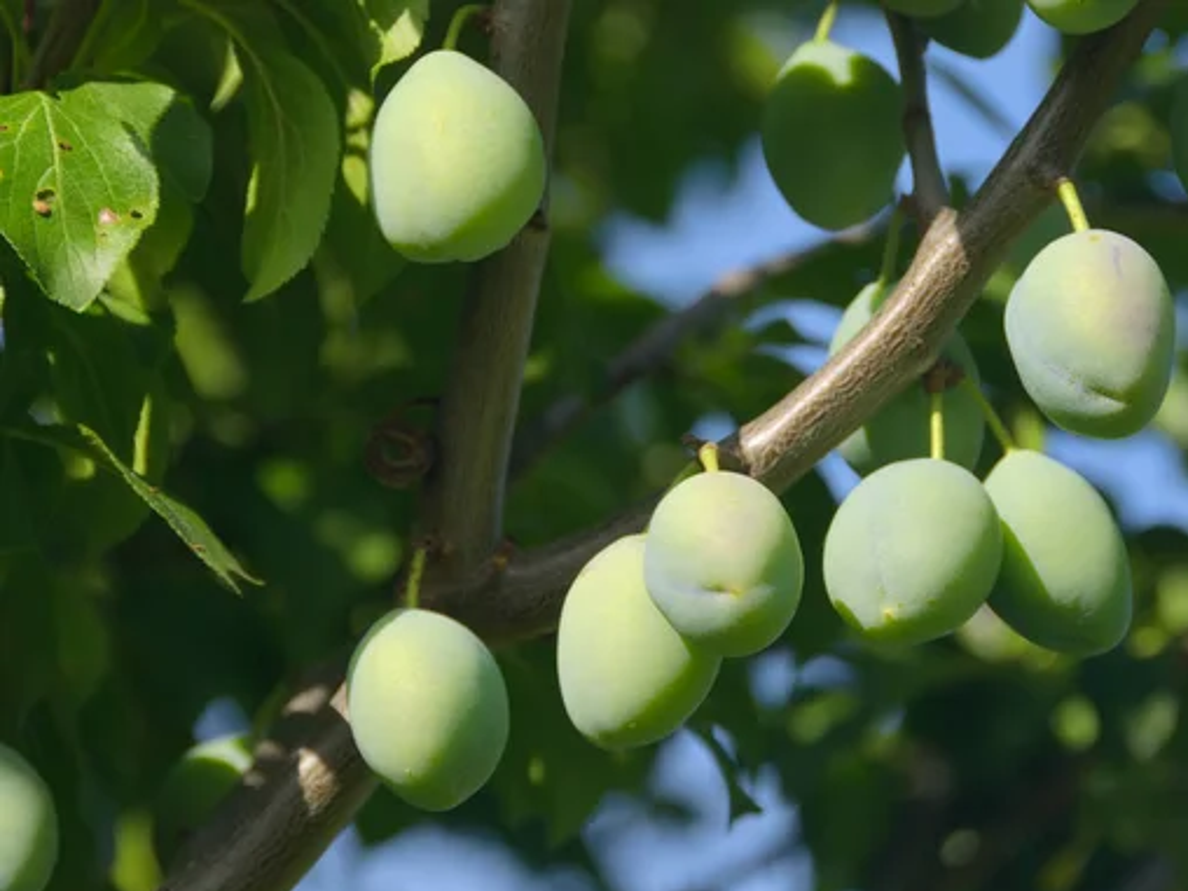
Prompt: Depth estimate for the green leaf at pixel (286, 169), please. (Unit: cm)
Response: 65.2

Prompt: Depth estimate for the knot on branch, please. (Unit: cm)
Response: 67.3

Prompt: i wonder if the knot on branch is wider than 3 centimetres
(Y/N)
Response: N

